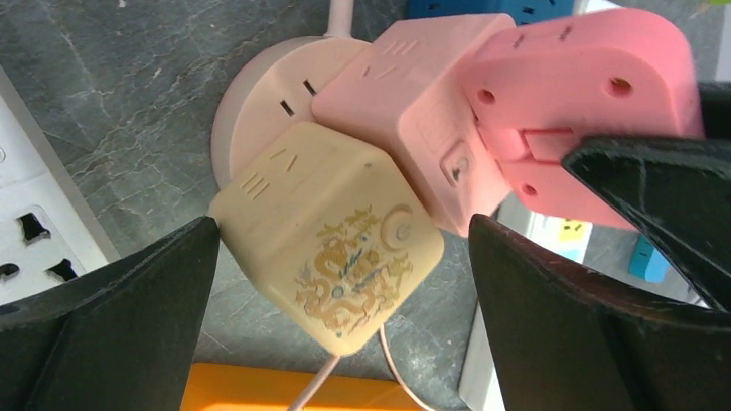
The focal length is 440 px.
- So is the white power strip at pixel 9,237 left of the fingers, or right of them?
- Left
